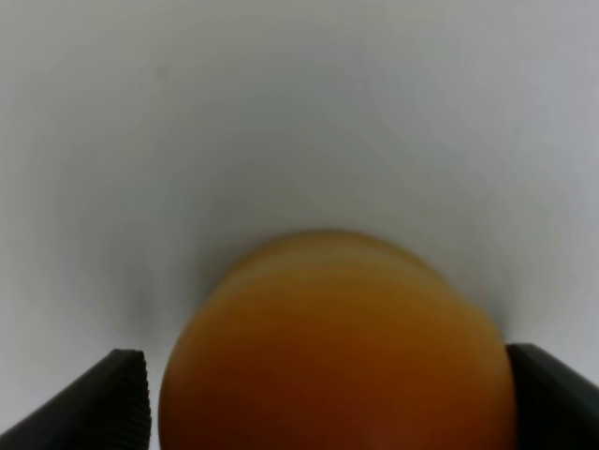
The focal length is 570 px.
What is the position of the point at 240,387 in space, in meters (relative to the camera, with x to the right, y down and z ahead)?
(-0.011, 0.026, 0.094)

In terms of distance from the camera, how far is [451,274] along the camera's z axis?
0.13 metres

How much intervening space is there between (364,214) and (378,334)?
3.5 cm

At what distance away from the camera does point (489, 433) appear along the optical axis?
0.10 m

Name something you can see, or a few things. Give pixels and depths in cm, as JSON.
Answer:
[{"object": "orange tangerine", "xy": [338, 348], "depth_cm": 9.3}]

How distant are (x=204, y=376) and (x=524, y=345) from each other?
0.07 metres

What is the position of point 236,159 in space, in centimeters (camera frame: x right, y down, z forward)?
(-1.4, -1.5, 12.0)

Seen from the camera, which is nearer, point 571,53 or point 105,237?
point 571,53

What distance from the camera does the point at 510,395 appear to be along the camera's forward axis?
0.10 metres

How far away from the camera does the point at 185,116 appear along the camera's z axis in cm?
11.6

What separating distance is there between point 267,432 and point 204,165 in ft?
0.19

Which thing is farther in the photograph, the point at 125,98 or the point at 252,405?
the point at 125,98

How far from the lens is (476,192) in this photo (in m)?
0.12

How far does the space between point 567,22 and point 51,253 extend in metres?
0.12

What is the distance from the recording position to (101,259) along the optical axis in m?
0.13

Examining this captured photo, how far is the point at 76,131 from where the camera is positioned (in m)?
0.12

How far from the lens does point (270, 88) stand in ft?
0.37
